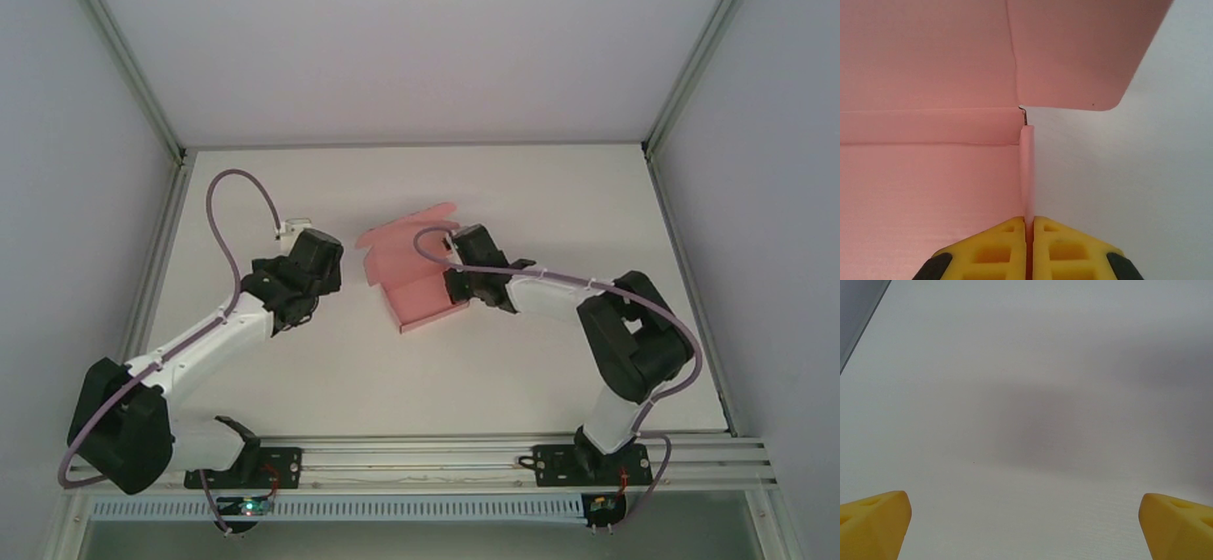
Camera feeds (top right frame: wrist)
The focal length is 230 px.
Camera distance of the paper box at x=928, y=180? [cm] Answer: 13.3 cm.
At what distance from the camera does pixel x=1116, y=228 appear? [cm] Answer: 12.1 cm.
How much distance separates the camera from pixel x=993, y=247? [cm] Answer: 7.1 cm.
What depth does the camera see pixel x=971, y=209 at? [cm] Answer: 12.7 cm.
